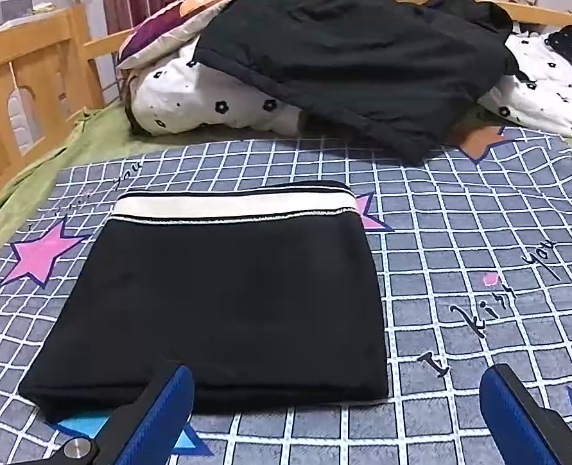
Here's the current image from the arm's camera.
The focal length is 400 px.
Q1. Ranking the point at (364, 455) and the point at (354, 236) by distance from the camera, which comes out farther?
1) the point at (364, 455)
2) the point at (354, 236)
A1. 2)

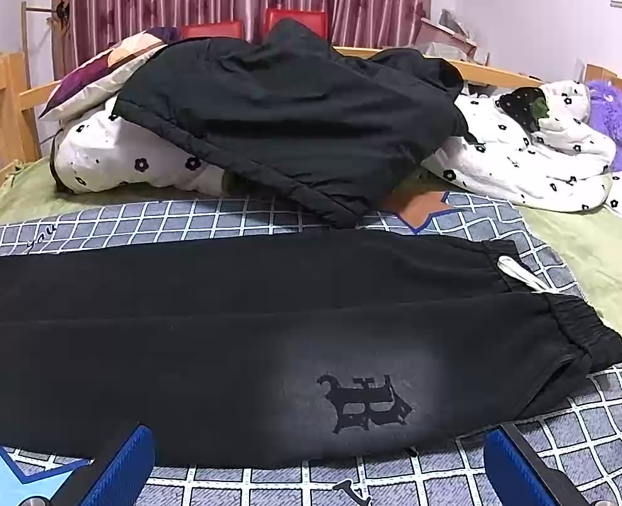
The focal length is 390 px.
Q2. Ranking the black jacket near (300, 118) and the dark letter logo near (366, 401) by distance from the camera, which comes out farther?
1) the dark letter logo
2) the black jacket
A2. 2)

